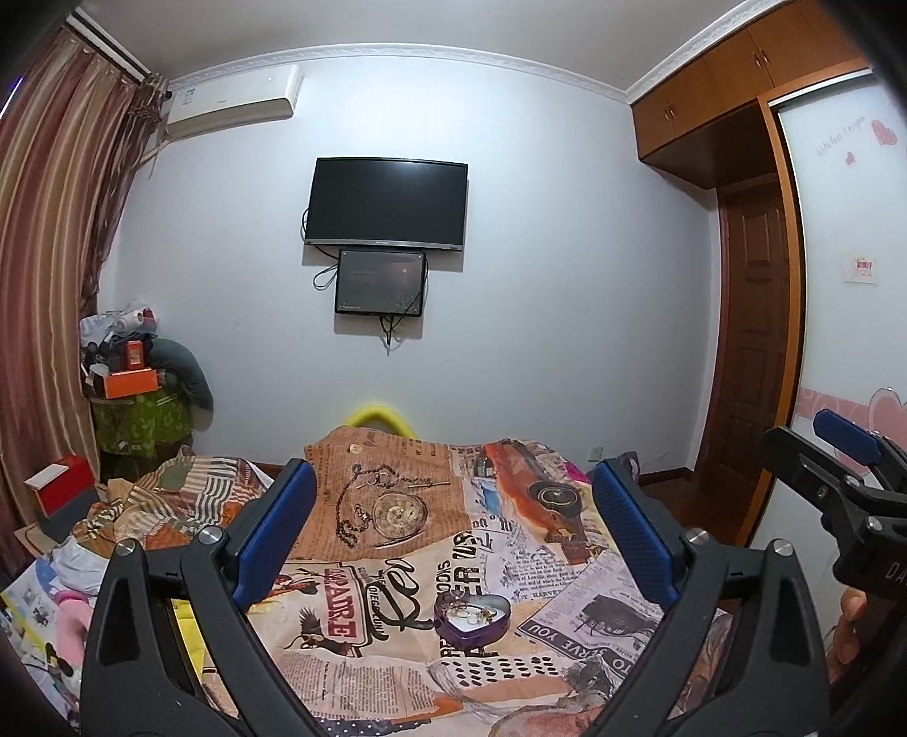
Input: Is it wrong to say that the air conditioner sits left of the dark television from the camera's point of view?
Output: no
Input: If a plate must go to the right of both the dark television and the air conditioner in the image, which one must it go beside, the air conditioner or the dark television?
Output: the dark television
